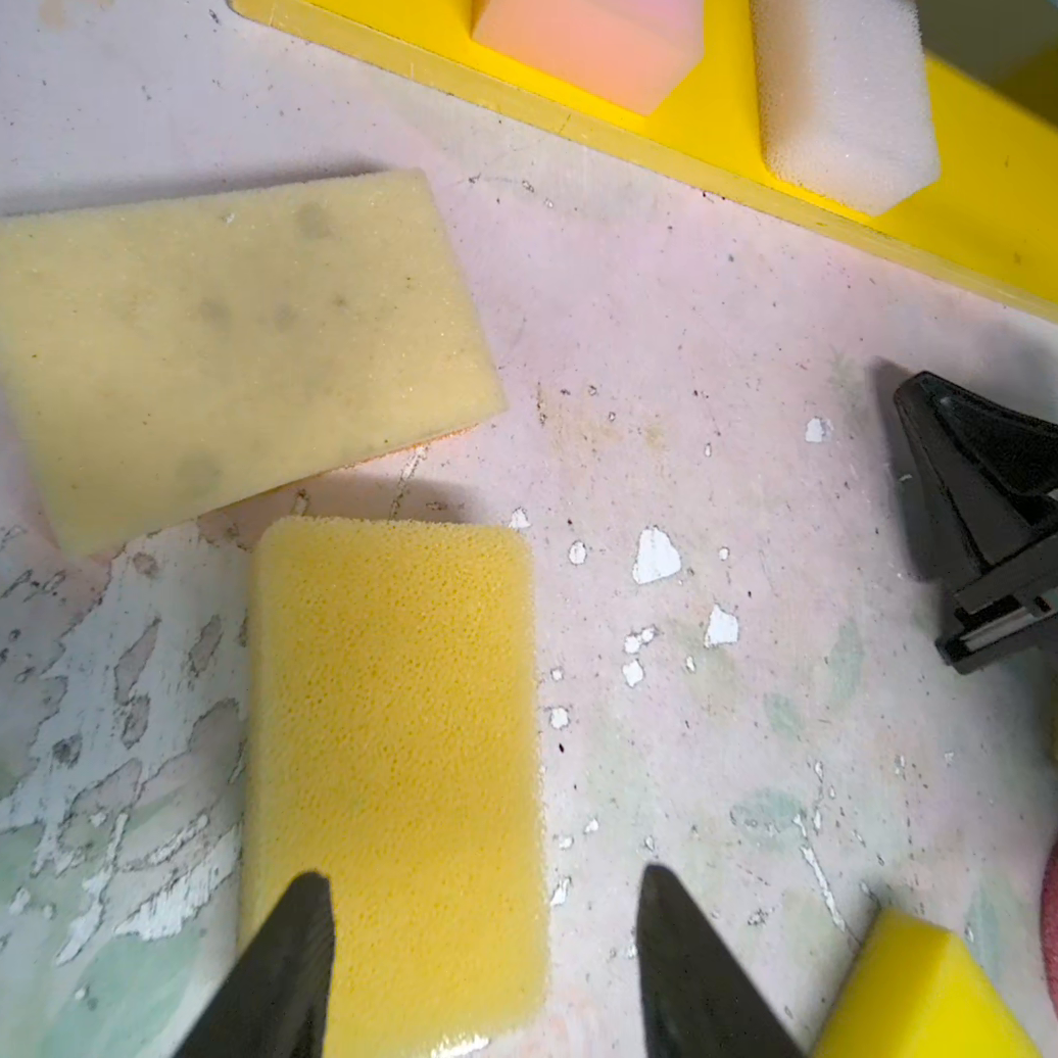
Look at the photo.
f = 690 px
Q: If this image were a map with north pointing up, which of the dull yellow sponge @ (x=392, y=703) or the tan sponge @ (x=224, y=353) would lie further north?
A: The tan sponge
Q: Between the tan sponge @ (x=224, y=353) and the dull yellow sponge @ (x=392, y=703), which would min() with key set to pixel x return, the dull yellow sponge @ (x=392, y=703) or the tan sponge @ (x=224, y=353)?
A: The tan sponge
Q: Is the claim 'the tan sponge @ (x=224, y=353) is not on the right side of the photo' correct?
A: Yes
